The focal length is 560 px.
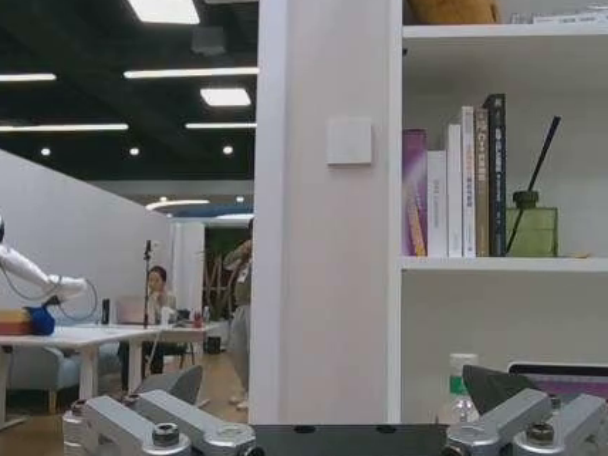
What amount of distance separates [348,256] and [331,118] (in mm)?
274

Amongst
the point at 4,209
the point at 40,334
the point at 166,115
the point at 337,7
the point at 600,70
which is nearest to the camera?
the point at 600,70

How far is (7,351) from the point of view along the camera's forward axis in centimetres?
391.3

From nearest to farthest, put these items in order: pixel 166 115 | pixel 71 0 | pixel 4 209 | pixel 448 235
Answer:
pixel 448 235, pixel 4 209, pixel 71 0, pixel 166 115

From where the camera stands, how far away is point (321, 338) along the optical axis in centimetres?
107.3

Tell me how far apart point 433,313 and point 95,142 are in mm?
7252

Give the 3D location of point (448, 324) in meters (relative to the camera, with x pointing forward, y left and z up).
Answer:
(1.029, -0.266, -0.179)

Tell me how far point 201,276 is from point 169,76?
2.50 meters

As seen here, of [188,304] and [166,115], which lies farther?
[166,115]

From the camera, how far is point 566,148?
1.04 m

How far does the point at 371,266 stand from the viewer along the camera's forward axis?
3.532ft

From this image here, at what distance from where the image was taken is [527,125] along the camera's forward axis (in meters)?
1.05

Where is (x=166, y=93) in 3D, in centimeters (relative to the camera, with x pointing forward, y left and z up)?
(752.8, 183.3, 180.3)

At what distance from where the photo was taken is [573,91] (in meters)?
1.04

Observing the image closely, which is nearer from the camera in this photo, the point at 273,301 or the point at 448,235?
the point at 448,235

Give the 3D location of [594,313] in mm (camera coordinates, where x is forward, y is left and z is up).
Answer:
(1006, -527, -155)

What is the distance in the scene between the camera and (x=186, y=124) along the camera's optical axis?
7523mm

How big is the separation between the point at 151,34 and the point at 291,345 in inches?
247.95

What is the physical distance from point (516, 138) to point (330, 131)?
351 mm

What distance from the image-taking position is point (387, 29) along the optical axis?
1.11 meters

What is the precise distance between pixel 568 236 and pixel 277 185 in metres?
0.55

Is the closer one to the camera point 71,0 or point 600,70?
point 600,70

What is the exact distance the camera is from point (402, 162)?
0.89 meters
